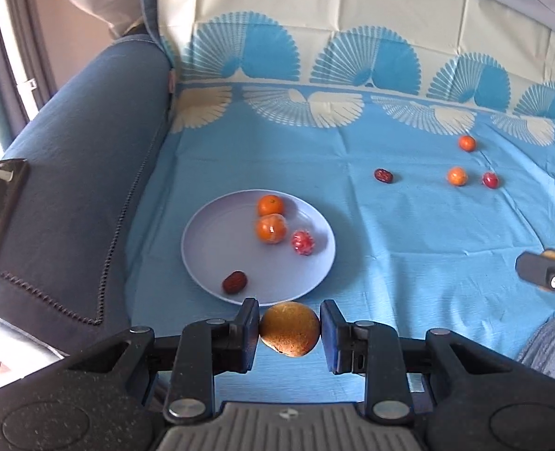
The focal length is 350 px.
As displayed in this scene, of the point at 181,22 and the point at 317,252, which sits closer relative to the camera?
the point at 317,252

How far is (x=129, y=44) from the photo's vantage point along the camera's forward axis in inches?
25.46

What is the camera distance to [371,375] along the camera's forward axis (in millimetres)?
74

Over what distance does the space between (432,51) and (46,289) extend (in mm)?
892

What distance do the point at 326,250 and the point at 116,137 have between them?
34.4cm

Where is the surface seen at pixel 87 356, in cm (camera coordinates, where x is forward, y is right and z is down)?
(7.7, -5.1, 3.5)

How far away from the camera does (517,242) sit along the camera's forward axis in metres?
0.484

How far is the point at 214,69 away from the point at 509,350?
768 millimetres

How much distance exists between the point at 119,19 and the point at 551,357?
1.051 metres

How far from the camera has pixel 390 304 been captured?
409 mm

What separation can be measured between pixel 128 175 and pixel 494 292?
56.3 centimetres

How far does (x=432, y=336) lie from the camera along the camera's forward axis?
0.092m

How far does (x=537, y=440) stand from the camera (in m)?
0.040

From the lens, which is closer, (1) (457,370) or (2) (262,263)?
(1) (457,370)

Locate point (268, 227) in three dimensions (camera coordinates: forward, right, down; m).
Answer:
(0.458, -0.012, 0.003)

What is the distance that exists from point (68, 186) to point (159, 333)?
200 millimetres

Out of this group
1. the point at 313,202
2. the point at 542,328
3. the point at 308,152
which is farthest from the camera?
the point at 308,152

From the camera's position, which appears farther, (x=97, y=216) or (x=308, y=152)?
(x=308, y=152)

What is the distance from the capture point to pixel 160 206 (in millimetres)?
516

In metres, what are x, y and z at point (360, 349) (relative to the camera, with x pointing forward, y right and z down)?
(0.100, 0.025, 0.038)

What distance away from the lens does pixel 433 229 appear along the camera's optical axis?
0.508 m

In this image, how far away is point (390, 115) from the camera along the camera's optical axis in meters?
0.740

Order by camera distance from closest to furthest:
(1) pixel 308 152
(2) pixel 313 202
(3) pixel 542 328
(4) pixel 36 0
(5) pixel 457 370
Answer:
(5) pixel 457 370 < (3) pixel 542 328 < (2) pixel 313 202 < (1) pixel 308 152 < (4) pixel 36 0
